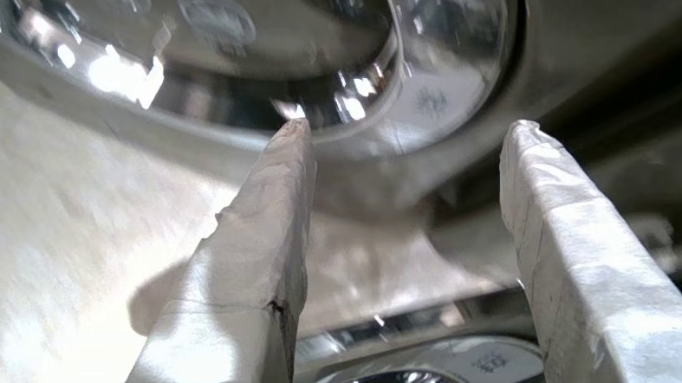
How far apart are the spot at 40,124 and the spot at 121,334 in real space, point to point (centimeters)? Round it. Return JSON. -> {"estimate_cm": 36}
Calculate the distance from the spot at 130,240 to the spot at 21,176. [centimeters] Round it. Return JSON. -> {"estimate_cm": 20}
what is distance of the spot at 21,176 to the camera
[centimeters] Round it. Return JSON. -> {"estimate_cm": 90}
